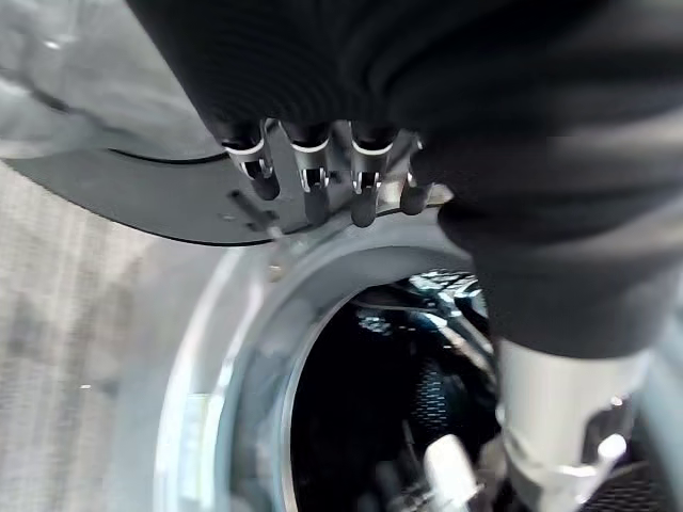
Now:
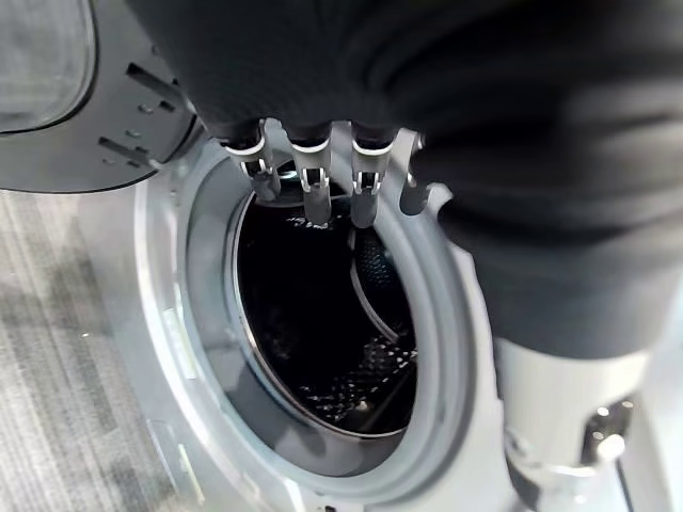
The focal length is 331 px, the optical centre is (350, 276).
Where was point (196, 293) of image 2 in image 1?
[246, 385]
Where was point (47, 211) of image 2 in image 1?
[116, 244]
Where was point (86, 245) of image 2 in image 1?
[137, 288]
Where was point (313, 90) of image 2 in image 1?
on the gripper
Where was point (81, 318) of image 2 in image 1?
[91, 365]
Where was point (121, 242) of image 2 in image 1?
[180, 297]
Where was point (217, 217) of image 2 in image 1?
[311, 304]
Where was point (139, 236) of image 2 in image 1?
[207, 298]
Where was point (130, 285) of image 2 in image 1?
[169, 347]
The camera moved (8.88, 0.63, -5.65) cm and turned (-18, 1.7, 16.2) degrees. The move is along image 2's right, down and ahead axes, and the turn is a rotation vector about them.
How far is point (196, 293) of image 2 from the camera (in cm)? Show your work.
Match in image 1: (246, 385)
Lens distortion: small
Corrected for the turn = (246, 385) rotated by (18, -1.7, -16.2) degrees = (261, 303)
Parallax in x = 261 - 196 = 65 px
Pixels from centre = 261 - 350 = -89 px
Depth = (focal length * move right - pixels from centre * move ahead) / parallax = (331 * 8.88 - (-89) * (-5.65)) / 65 = (2939.28 - 502.85) / 65 = 2436.43 / 65 = 37.5 cm
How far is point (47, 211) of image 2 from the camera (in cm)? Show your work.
Match in image 1: (116, 244)
Lens distortion: small
Corrected for the turn = (116, 244) rotated by (18, -1.7, -16.2) degrees = (74, 208)
Parallax in x = 74 - 47 = 27 px
Pixels from centre = 74 - 350 = -276 px
Depth = (focal length * move right - pixels from centre * move ahead) / parallax = (331 * 8.88 - (-276) * (-5.65)) / 27 = (2939.28 - 1559.4) / 27 = 1379.88 / 27 = 51.1 cm
